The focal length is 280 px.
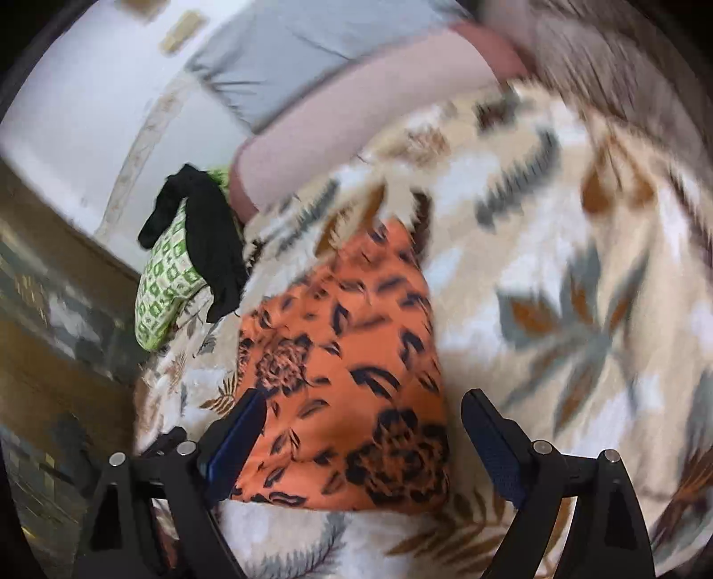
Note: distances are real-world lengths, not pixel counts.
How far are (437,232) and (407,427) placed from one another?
23.2 centimetres

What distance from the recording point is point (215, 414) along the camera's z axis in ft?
1.247

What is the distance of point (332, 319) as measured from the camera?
0.850 ft

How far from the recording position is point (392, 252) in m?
0.270

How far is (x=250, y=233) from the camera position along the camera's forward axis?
601 mm

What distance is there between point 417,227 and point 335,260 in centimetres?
11.4

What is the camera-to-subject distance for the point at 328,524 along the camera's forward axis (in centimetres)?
19.2

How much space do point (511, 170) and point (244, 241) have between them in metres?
0.578

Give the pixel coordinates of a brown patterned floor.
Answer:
[49, 356]

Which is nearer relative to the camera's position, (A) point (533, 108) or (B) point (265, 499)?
(B) point (265, 499)

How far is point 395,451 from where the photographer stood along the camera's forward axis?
0.164 m

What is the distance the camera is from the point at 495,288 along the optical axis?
229 mm

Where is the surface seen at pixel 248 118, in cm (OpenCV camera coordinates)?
(-29.3, -50.9, 53.9)

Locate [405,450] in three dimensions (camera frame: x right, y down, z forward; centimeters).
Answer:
(2.9, 9.0, 16.2)

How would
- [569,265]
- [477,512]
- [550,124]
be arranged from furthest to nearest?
[550,124] → [569,265] → [477,512]

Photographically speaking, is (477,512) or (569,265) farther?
(569,265)

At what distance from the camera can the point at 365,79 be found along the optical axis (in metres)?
0.419

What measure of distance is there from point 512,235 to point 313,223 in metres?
0.360
